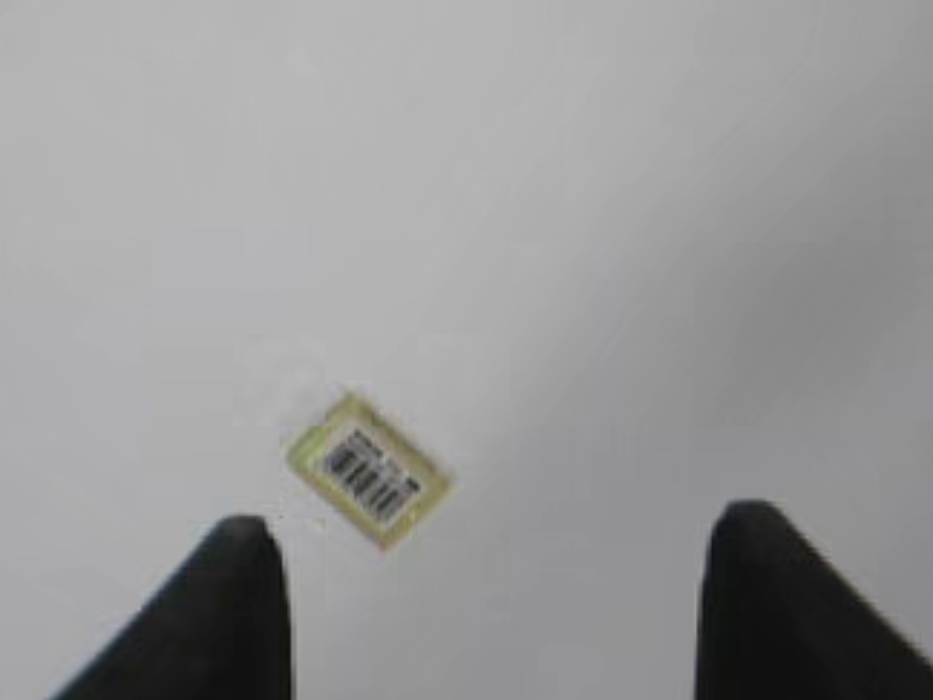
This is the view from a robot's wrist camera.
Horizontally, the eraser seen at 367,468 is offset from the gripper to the left.
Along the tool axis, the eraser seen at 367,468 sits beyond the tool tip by 0.181 meters.
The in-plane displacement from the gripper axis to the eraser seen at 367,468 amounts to 0.028 meters to the left and 0.090 meters down.
